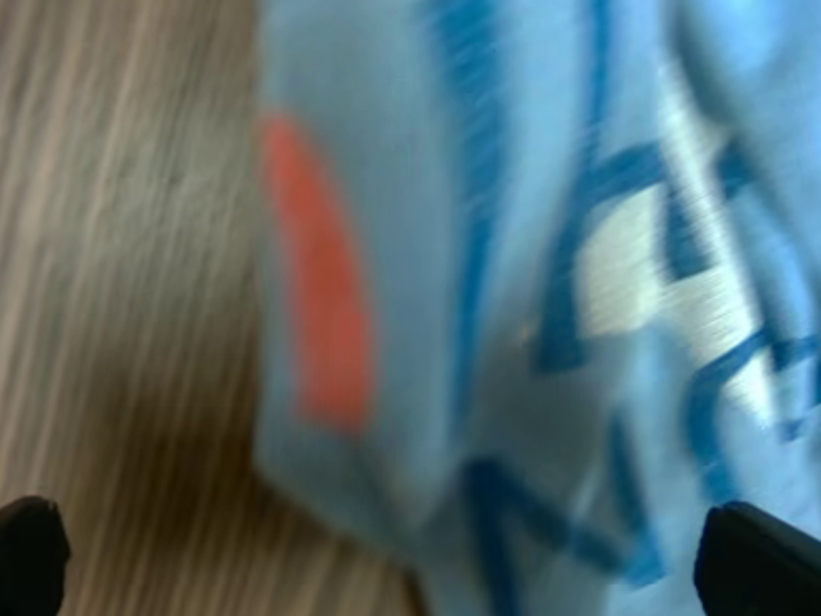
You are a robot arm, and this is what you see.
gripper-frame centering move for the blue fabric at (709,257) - Right: 2.0 inches and up: 1.2 inches
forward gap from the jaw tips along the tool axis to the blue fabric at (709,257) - 1.0 inches
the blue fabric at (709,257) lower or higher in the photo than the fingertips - Higher
